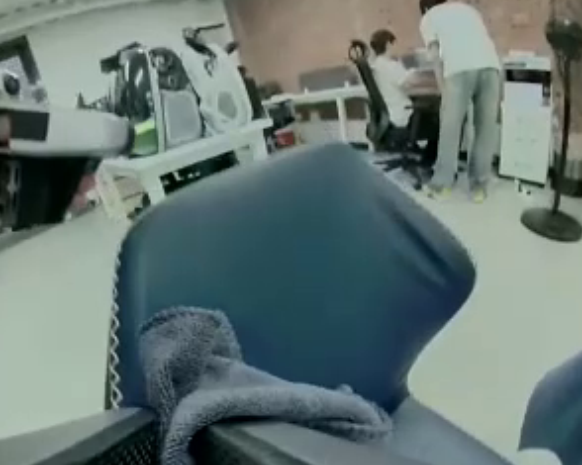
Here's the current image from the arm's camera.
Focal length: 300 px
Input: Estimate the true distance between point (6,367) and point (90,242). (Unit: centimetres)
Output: 169.3 centimetres
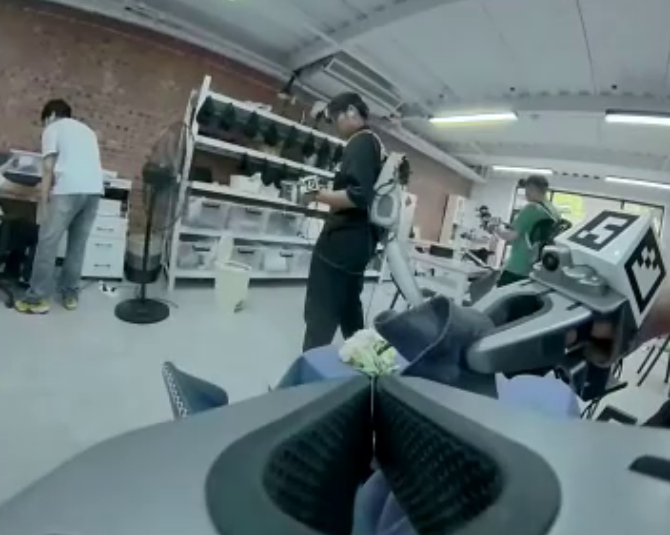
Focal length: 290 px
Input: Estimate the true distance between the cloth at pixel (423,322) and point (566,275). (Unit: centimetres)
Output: 13.2 centimetres
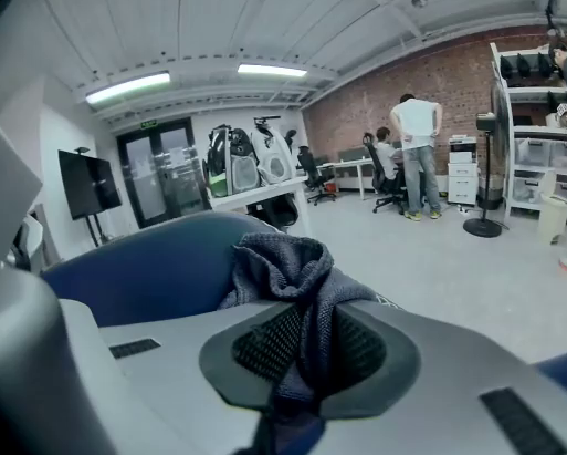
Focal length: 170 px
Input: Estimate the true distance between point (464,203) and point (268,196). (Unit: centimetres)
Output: 251.6 centimetres
